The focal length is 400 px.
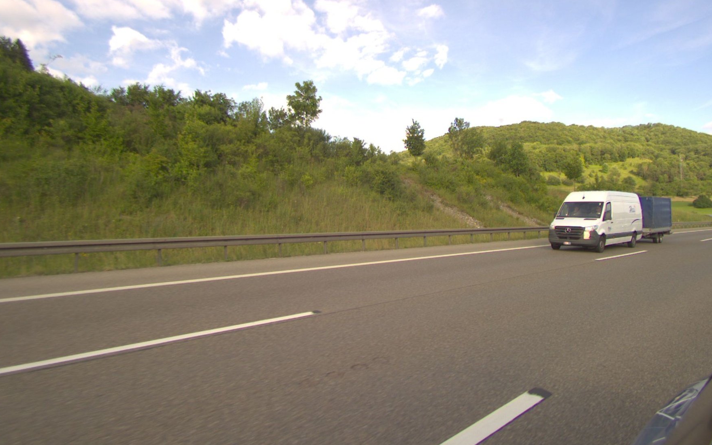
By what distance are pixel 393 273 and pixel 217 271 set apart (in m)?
4.31

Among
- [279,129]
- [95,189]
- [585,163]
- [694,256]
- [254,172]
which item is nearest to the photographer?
[694,256]

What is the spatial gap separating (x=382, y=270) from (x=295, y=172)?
1813cm

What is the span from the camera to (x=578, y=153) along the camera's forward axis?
62046 mm

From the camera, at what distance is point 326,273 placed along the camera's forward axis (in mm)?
9676

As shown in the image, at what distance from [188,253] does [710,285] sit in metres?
14.6

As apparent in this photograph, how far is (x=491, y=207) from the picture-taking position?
116 feet

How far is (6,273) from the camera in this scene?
980 centimetres

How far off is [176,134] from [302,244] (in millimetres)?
11333

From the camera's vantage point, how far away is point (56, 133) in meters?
19.4

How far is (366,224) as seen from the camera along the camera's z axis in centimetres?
2329

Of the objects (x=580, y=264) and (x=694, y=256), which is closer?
(x=580, y=264)

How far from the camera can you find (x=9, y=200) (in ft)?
47.6

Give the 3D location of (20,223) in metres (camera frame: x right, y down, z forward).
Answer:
(-11.33, 0.02, 13.29)

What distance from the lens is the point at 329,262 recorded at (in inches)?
465

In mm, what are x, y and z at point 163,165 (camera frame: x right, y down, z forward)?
(-9664, -2736, 19919)

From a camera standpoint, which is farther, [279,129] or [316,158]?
[316,158]

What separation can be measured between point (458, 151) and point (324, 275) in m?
71.7

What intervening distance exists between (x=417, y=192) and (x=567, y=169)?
42806 mm

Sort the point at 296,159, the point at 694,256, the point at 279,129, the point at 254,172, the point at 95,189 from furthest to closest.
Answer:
1. the point at 296,159
2. the point at 279,129
3. the point at 254,172
4. the point at 95,189
5. the point at 694,256

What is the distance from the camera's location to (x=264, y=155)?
94.6 feet

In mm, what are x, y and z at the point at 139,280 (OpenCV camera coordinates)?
(-4601, 1185, 8461)

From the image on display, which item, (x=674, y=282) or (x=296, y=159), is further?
(x=296, y=159)
